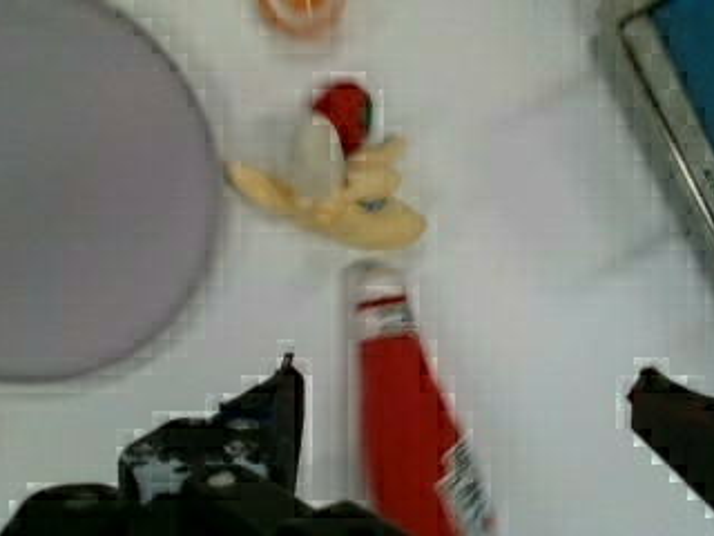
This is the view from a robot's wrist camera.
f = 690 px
- Please compare the surface at x=253, y=420 and the surface at x=683, y=85 and say which is nearer to the camera. Use a full sentence.
- Between the surface at x=253, y=420 and the surface at x=683, y=85, the one closer to the camera is the surface at x=253, y=420.
- Could you work out the distance between the surface at x=683, y=85 and the surface at x=670, y=508? A rough figure will do. Use a full sentence.
- In the real scene, the surface at x=683, y=85 and the surface at x=670, y=508 are separated by 252 mm, point to point.
- What's the spatial distance between the surface at x=594, y=508 and the surface at x=512, y=157? A rough figure will do. Use a full sentence.
- The surface at x=594, y=508 and the surface at x=512, y=157 are 222 mm apart.
- How far do you reckon the surface at x=253, y=420 is from the surface at x=373, y=246? A rough figure will do. Use a full sentence.
- A straight line from the surface at x=253, y=420 to the surface at x=373, y=246 would be 303 mm long.
- depth from camera for the surface at x=594, y=508
A rough figure will do. Use a full sentence.
- The distance from the camera to the surface at x=594, y=508 comes out to 432 mm.
- Find the depth of the surface at x=512, y=157. A rough figure will do. Use a full sentence.
- The distance from the camera to the surface at x=512, y=157 is 432 mm.
- Camera distance of the surface at x=373, y=246? A rough figure will do. Use a full sentence.
- The surface at x=373, y=246 has a depth from the camera of 424 mm.
